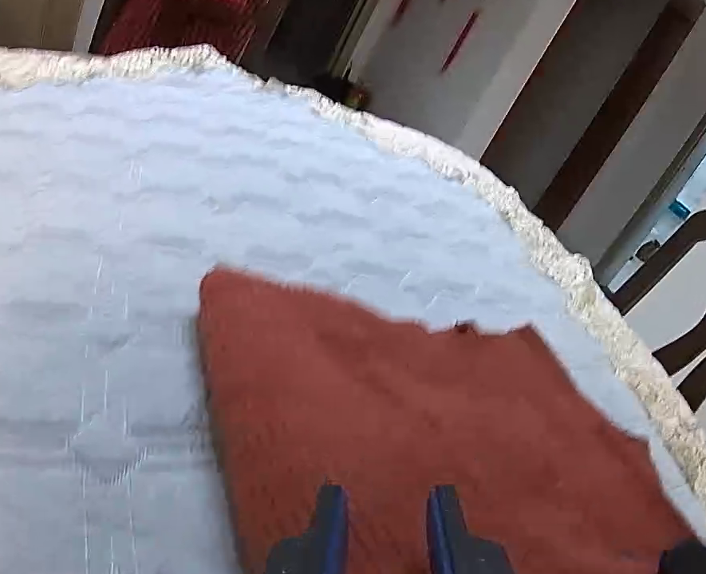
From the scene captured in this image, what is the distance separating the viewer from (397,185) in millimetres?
446

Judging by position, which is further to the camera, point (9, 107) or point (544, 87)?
point (544, 87)

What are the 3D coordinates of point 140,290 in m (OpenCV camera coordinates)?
(-0.099, -0.001, 0.215)

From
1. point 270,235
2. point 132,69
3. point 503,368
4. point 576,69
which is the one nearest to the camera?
point 503,368

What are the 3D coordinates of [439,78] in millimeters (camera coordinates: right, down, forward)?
(465, -1191, 2580)

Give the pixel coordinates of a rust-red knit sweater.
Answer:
(416, 429)

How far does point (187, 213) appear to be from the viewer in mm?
280

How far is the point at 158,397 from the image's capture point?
6.83 inches

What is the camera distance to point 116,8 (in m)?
0.841

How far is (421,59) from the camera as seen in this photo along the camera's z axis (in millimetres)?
2747

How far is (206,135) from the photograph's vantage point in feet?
1.232

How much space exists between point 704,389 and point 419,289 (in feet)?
1.990

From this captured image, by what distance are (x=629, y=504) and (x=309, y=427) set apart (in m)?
0.167

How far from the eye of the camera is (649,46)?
2.372 m

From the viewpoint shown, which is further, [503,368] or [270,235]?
[270,235]

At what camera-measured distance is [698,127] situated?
220.8cm

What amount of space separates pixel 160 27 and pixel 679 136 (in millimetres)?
2709

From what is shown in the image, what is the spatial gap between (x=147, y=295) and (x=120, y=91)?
284 millimetres
